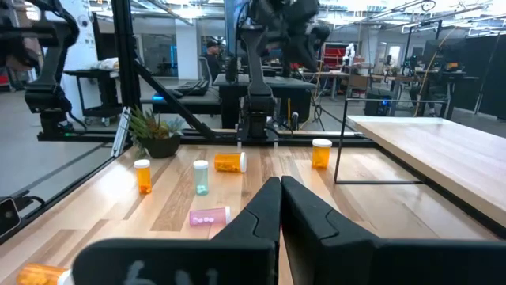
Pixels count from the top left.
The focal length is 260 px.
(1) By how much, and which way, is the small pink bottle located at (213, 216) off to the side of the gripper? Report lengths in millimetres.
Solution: left 83
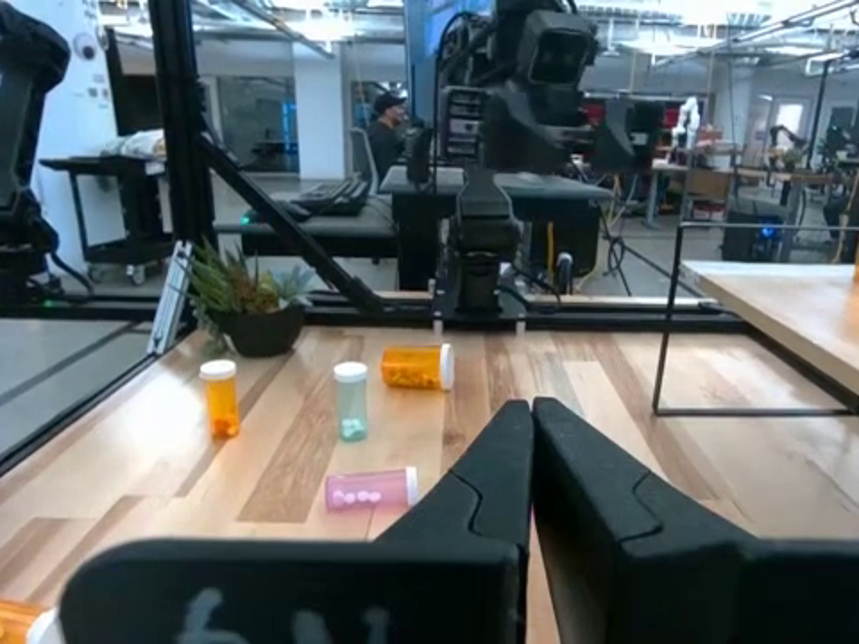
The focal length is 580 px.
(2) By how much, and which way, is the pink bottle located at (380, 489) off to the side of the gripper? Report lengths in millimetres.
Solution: left 82
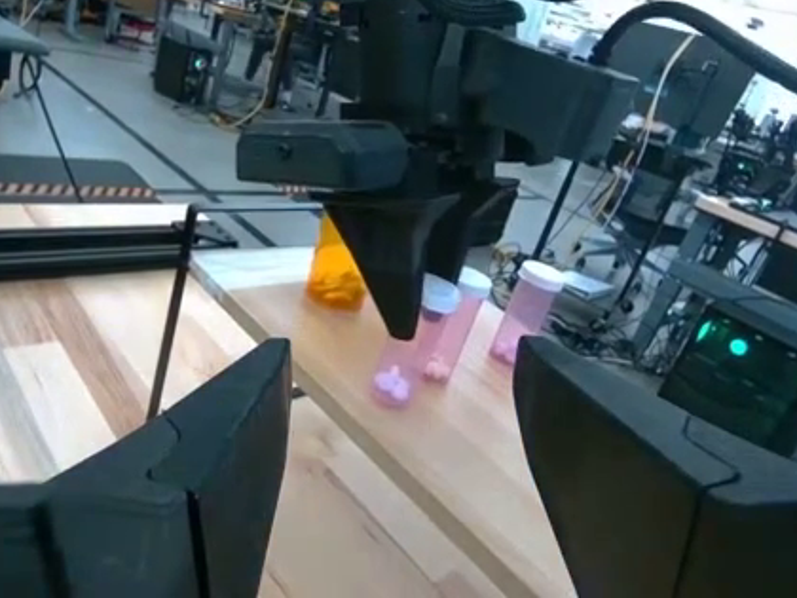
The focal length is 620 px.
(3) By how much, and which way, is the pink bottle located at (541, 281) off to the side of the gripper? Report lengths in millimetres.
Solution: right 102
